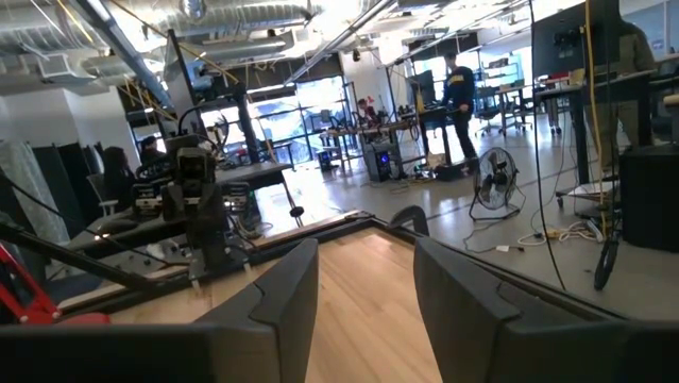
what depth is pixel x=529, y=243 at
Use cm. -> 236 centimeters, roughly.
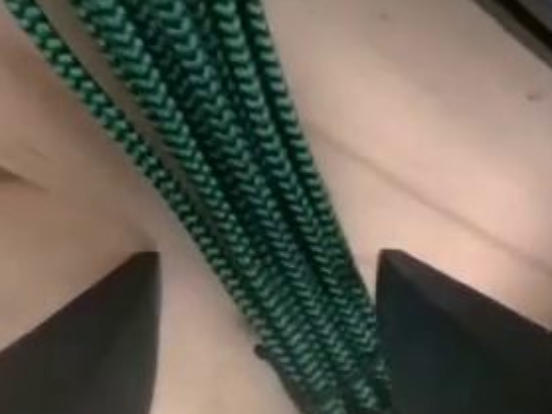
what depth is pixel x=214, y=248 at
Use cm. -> 11 centimeters, roughly.
